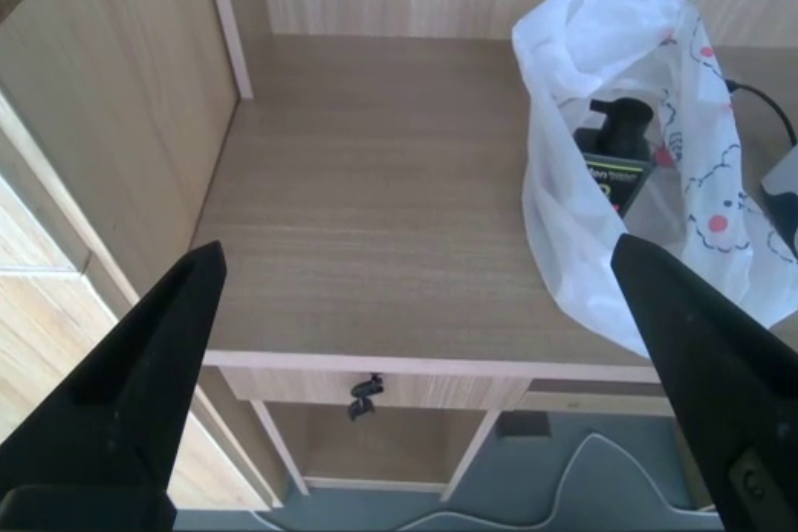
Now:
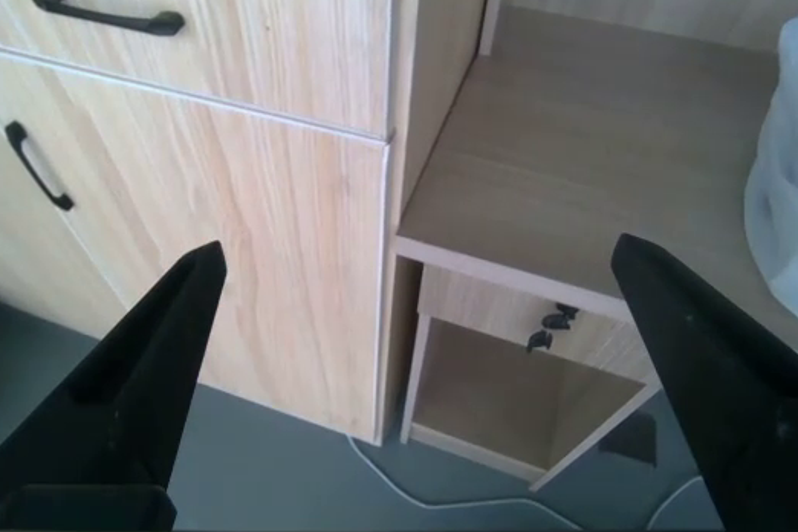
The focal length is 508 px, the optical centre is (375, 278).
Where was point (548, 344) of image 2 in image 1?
[369, 409]
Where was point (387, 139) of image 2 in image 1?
[80, 268]
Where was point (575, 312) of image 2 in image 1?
[382, 377]
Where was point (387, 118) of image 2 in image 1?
[62, 249]
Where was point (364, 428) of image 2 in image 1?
[252, 501]
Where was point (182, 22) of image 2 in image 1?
out of view
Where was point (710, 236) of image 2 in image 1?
[497, 256]
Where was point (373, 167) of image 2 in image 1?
[83, 296]
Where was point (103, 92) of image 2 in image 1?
out of view
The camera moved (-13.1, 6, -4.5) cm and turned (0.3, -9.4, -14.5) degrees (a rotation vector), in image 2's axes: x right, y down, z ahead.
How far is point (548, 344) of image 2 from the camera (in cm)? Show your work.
Same point in image 1: (369, 409)
Lens distortion: small
Without the rotation = (369, 409) rotated by (-0.3, 9.4, 14.5) degrees = (419, 417)
Shift in x = 419 - 548 = -129 px
Pixels from centre = 419 - 375 = 44 px
Depth = (focal length * move right - pixels from centre * move ahead) / shift = (508 * (-13.1) - 44 * (-4.5)) / (-129) = (-6654.8 - (-198)) / (-129) = -6456.8 / (-129) = 50.1 cm
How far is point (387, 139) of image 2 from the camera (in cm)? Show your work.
Same point in image 1: (80, 268)
Lens distortion: small
Without the rotation = (80, 268) rotated by (-0.3, 9.4, 14.5) degrees = (192, 213)
Shift in x = 192 - 387 = -195 px
Pixels from centre = 192 - 375 = -183 px
Depth = (focal length * move right - pixels from centre * move ahead) / shift = (508 * (-13.1) - (-183) * (-4.5)) / (-195) = (-6654.8 - 823.5) / (-195) = -7478.3 / (-195) = 38.4 cm
